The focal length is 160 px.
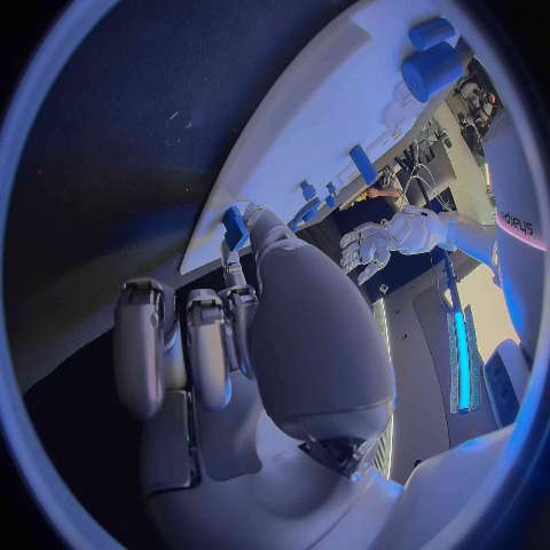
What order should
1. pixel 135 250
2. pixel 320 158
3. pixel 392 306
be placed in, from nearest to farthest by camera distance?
pixel 135 250 < pixel 320 158 < pixel 392 306

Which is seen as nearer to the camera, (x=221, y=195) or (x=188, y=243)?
(x=221, y=195)

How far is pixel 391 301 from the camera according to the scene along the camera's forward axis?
6.966 ft

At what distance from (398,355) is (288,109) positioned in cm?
215.3

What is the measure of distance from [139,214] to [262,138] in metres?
0.09

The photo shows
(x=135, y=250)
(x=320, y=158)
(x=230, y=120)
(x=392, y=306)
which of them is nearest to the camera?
(x=230, y=120)

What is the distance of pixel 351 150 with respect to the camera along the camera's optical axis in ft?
0.48

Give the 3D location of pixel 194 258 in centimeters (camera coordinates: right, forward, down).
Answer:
(-9.8, 18.2, -1.6)

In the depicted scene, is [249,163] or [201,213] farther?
[201,213]

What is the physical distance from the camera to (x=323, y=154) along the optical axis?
12.6 cm

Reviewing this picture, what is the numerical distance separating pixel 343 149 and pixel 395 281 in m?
2.96

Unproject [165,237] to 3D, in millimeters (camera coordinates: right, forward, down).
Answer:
(-94, 117, -26)

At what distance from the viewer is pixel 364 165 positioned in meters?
0.14

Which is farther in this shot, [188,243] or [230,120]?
[188,243]

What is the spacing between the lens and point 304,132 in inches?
3.23

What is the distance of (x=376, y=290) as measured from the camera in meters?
2.35

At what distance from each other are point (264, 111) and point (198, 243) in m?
0.13

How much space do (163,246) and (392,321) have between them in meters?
2.61

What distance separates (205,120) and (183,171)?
3.0cm

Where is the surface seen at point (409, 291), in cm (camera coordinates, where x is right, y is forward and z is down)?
(229.2, 193.0, 22.7)

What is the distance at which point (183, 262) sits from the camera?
17.5 cm

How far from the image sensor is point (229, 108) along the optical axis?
2.51 inches

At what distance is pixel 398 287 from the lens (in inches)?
86.34
